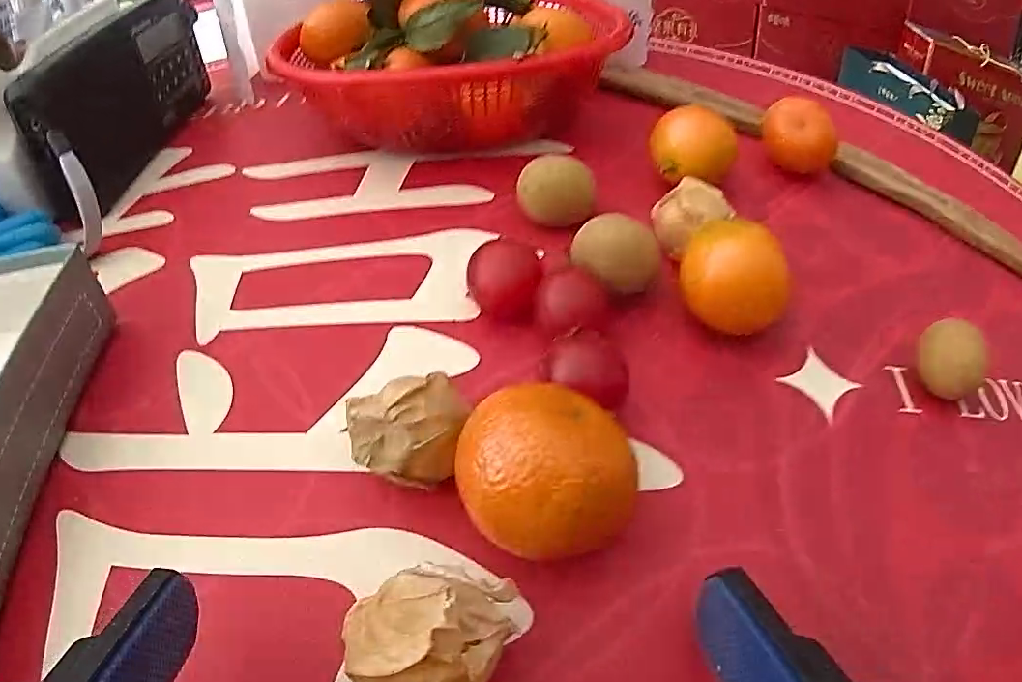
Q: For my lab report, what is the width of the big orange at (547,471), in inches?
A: I'd put it at 1.3 inches.
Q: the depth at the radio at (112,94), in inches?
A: Roughly 9.3 inches from the viewpoint.
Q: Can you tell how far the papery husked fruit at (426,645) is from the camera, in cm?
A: The camera is 9.2 centimetres from the papery husked fruit at (426,645).
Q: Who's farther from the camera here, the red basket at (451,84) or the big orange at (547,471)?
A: I'd go with the red basket.
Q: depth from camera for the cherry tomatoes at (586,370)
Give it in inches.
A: The camera is 5.3 inches from the cherry tomatoes at (586,370).
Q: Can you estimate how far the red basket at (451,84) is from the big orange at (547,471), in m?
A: It's about 0.148 metres.
